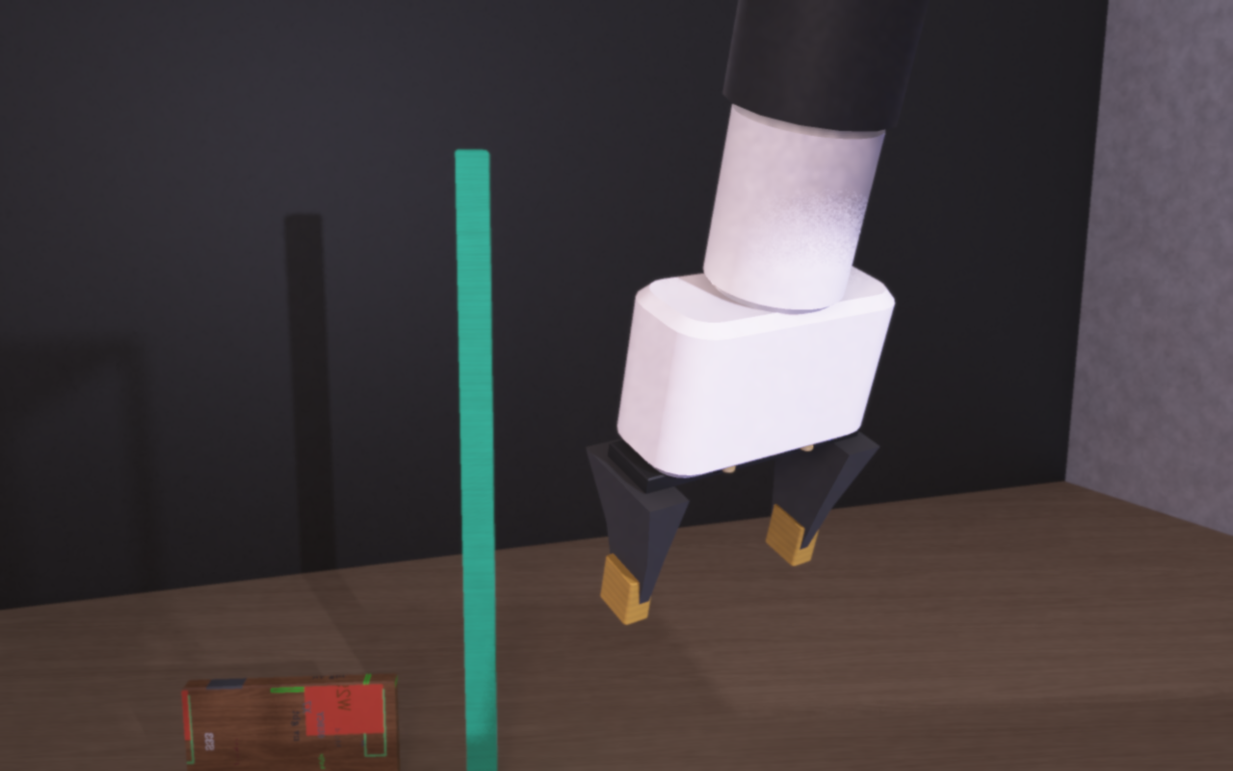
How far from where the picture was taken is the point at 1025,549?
371.2 centimetres

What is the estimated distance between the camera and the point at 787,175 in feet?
0.92

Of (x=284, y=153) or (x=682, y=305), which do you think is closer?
(x=682, y=305)

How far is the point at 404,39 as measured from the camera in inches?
127.69

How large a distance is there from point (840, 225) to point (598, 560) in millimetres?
3341

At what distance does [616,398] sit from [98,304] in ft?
5.69

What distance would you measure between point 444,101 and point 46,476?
1.70 m

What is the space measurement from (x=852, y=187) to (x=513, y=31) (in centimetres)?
330.9

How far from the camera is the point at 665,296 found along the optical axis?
11.94 inches

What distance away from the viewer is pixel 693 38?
142.11 inches

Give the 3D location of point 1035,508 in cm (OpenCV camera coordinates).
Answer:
(175.1, 51.4, 422.5)

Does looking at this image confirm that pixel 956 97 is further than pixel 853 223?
Yes

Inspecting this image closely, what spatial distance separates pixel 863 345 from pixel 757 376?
4.4 centimetres

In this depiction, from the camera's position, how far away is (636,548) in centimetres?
33.5

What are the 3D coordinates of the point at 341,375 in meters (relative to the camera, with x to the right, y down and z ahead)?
(-0.911, -0.034, 3.347)

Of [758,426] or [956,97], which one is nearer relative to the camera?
[758,426]

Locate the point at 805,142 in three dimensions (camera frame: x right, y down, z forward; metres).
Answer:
(0.052, -0.066, 0.275)

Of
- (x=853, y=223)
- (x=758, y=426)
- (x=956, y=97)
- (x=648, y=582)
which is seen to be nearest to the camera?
(x=853, y=223)

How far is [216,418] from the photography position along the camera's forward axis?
10.574ft

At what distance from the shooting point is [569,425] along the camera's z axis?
3682 mm

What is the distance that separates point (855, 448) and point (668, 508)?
83mm

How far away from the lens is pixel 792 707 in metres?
2.53

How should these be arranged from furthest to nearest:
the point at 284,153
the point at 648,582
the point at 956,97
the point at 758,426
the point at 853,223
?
the point at 956,97
the point at 284,153
the point at 648,582
the point at 758,426
the point at 853,223
